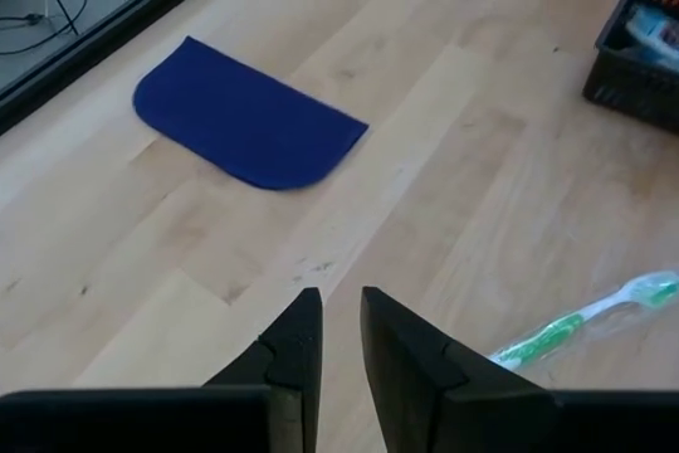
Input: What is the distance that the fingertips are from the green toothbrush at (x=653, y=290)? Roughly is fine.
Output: approximately 251 millimetres
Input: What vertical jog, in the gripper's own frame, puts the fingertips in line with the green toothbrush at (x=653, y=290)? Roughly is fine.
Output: 64 millimetres down
